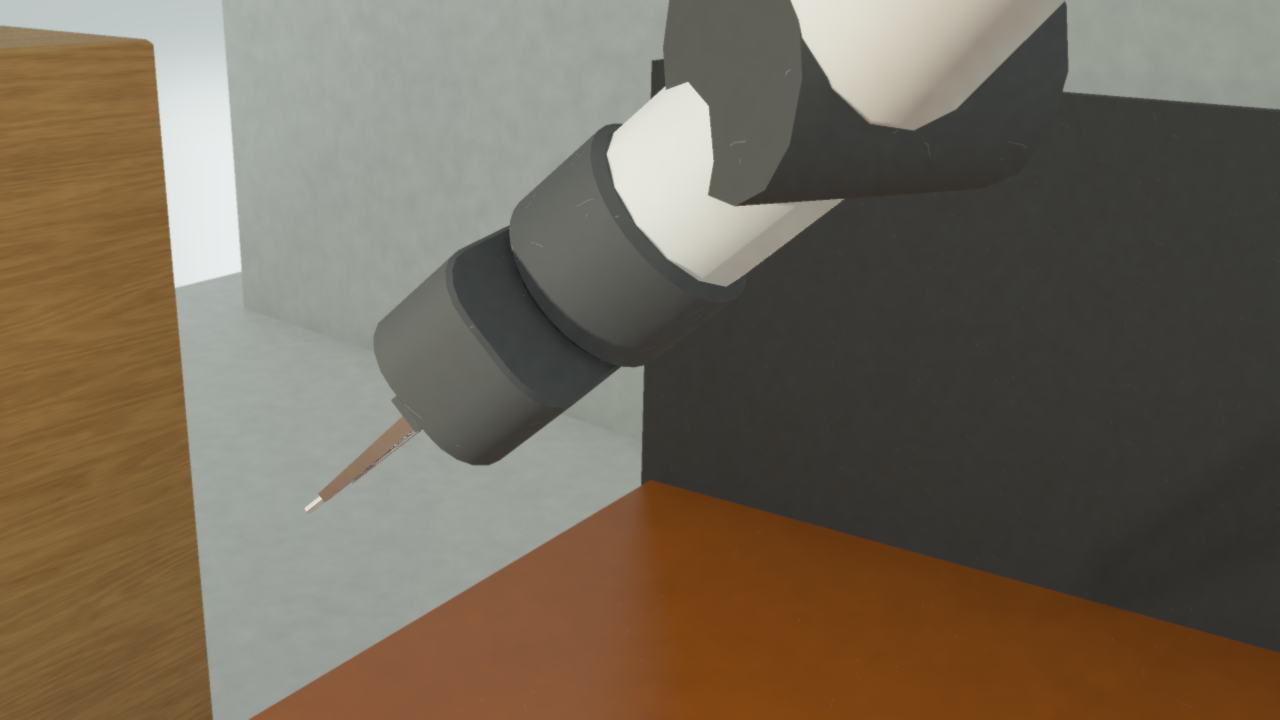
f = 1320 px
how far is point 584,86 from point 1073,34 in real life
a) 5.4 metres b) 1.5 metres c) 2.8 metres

b

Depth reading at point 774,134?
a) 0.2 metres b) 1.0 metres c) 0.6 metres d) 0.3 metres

d

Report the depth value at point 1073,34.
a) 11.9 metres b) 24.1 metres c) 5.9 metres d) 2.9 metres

d

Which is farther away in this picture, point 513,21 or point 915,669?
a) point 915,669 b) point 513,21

b

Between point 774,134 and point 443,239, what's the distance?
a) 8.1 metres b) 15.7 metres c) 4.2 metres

c

